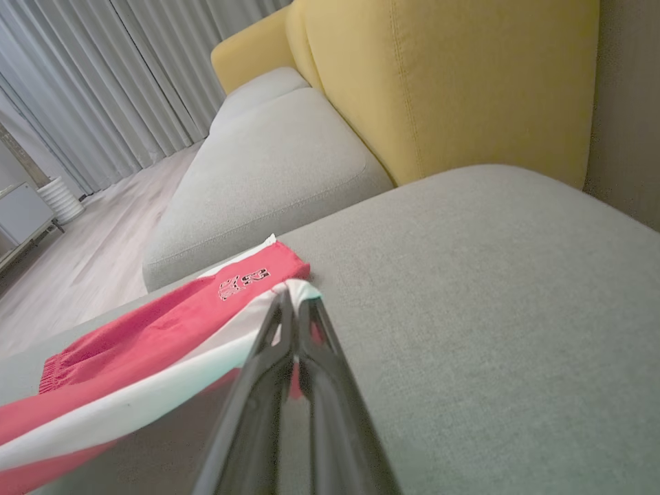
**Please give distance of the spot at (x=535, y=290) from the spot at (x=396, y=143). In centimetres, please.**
41.2 cm

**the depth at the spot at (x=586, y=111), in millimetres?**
579 mm

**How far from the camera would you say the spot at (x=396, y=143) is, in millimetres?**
624 mm

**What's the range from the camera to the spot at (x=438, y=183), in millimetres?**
470 mm

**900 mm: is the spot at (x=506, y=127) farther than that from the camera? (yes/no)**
no

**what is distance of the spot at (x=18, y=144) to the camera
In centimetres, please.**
267.0 cm

